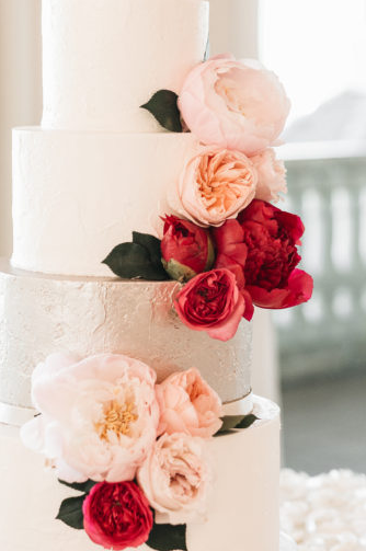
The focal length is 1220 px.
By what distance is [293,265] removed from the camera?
1.22 meters

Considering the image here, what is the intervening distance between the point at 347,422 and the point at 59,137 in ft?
11.8

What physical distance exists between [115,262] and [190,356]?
0.12 meters

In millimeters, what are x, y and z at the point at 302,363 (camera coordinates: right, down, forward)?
(513, 374, 5259)

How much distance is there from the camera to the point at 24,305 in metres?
1.27

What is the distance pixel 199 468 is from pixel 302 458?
318 cm

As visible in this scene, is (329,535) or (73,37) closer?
(73,37)

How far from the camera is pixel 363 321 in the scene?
5446mm

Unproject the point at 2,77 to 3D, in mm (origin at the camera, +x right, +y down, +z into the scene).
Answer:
(-441, -484, 2950)

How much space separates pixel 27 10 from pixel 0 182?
0.44m

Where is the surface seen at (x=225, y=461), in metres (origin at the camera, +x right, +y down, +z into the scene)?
(0.04, 0.19, 1.25)

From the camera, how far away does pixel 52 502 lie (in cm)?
124

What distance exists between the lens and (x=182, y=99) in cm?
126

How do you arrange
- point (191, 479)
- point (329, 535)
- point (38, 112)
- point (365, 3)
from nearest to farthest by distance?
point (191, 479) < point (329, 535) < point (38, 112) < point (365, 3)

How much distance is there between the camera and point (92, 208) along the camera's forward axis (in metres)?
1.28

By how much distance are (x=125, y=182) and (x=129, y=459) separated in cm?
30

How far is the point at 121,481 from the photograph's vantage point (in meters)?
1.15

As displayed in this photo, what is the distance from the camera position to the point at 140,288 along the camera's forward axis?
4.05 ft

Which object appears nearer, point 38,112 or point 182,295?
point 182,295

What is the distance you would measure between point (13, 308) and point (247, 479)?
0.30 m

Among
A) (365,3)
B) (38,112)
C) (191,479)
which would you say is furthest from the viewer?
(365,3)

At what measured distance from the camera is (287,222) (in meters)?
1.23

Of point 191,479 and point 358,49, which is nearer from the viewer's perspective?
point 191,479
